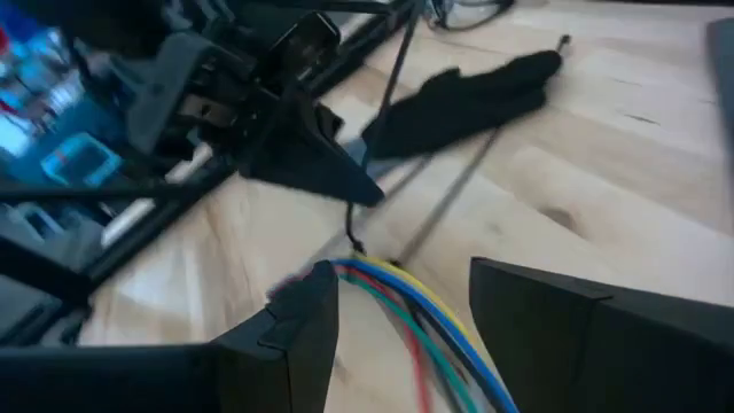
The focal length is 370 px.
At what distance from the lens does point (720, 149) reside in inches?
8.81

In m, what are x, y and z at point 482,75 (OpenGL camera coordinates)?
(0.109, 0.128, -0.353)

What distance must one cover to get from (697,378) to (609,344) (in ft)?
0.044

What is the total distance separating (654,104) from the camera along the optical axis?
266mm

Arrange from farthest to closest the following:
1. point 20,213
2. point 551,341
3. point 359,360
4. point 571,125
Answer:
1. point 20,213
2. point 571,125
3. point 359,360
4. point 551,341

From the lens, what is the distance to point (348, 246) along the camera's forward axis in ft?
1.118

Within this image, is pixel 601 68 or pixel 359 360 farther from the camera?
pixel 601 68

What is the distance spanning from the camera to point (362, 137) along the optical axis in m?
0.435

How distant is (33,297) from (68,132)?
1787 mm

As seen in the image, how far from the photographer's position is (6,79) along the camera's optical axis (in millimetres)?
1855

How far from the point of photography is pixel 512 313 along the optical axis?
89 millimetres

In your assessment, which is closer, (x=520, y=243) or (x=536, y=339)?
(x=536, y=339)

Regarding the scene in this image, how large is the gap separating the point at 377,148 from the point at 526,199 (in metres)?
0.168

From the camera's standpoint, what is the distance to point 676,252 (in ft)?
0.667

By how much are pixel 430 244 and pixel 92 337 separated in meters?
0.474

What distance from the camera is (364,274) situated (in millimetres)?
305

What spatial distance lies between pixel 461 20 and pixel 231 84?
0.404 metres

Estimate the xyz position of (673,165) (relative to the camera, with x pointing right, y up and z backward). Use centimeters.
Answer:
(19.4, 2.7, -23.2)

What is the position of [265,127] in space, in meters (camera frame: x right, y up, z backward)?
(-0.055, 0.044, -0.201)

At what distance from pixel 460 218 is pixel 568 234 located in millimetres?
79

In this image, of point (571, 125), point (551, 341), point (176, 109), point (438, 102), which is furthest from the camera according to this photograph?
point (438, 102)

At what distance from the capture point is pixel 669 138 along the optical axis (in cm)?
24.5

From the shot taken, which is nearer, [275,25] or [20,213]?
[275,25]
